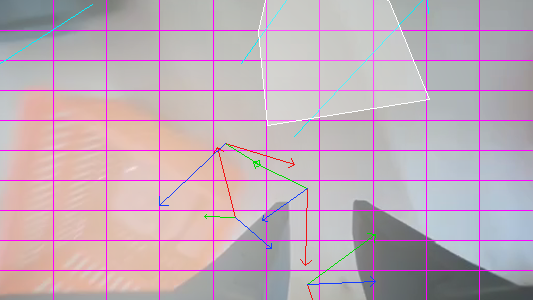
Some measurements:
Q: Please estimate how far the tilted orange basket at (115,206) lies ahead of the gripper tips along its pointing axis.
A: About 112 millimeters
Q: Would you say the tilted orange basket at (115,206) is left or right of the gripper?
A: Left
